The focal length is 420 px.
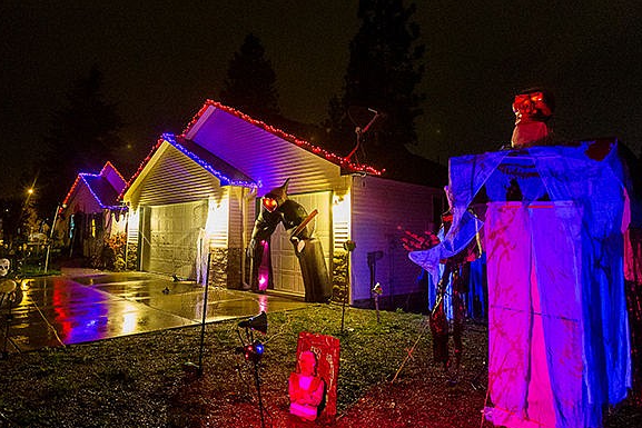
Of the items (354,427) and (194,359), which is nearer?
(354,427)

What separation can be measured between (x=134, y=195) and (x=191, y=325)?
12.0 metres

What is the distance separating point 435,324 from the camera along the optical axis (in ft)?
15.6

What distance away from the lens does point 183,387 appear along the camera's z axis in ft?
15.8

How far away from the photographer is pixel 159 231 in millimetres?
17116

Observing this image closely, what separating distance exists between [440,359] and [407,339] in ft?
6.92

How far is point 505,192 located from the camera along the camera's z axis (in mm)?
4039

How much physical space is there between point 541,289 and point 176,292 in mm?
10552

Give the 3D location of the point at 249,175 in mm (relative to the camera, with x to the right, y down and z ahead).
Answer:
(-2288, -1244, 13552)

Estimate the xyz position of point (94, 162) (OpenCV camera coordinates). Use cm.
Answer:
(-2378, -532, 4460)

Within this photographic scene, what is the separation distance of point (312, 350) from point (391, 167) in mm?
8615

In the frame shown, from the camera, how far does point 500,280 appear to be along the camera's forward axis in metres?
3.85

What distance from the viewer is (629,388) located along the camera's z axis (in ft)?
12.4

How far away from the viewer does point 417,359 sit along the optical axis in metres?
5.79

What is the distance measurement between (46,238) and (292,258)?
1800cm

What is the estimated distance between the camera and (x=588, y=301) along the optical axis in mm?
3298

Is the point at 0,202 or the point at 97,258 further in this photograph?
the point at 0,202

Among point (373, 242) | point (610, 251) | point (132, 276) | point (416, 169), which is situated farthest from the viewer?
point (132, 276)

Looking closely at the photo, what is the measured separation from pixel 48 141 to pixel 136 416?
50.1m

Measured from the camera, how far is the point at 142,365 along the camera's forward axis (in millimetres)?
5643

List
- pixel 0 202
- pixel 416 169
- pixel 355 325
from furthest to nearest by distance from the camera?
pixel 0 202
pixel 416 169
pixel 355 325

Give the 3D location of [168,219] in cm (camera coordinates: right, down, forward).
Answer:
(-597, 23, 1649)

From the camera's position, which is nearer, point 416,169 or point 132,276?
point 416,169
